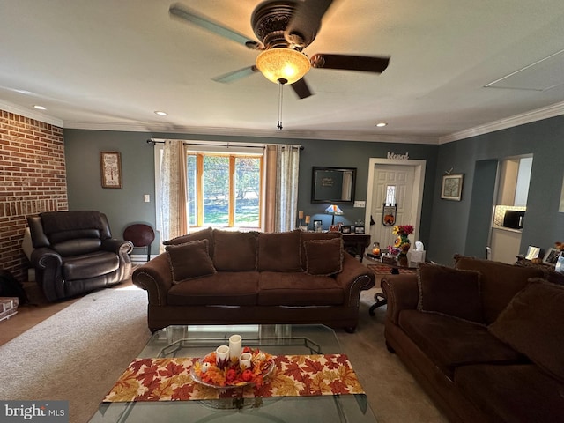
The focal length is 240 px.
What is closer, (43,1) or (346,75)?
(43,1)

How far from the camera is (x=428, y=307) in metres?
1.95

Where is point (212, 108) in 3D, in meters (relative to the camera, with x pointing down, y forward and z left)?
(-1.38, 3.22, 0.93)

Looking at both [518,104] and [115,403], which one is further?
[518,104]

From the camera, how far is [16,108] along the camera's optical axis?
3.30 m

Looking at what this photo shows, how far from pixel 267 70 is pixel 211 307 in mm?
2047

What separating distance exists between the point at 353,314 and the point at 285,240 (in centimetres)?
110

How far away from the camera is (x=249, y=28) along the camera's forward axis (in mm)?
1545

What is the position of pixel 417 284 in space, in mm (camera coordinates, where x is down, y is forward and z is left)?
(625, 2062, -1163)

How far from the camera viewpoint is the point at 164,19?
4.83ft

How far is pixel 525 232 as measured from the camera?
118 inches

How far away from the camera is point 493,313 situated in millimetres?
1829

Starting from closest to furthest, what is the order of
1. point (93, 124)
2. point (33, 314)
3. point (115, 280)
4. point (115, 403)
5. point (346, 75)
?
point (115, 403), point (346, 75), point (33, 314), point (115, 280), point (93, 124)

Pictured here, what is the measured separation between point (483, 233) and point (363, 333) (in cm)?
301

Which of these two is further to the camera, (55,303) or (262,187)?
(262,187)

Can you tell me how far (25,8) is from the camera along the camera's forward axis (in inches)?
55.2

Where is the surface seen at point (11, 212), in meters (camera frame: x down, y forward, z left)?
(0.02, 3.30, 3.71)

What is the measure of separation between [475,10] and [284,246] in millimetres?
2430

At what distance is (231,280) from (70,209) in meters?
3.85

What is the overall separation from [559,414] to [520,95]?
9.09 feet

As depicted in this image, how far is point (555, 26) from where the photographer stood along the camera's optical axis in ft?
4.70

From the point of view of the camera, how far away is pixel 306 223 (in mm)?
4551

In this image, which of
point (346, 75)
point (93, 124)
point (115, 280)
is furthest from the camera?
point (93, 124)
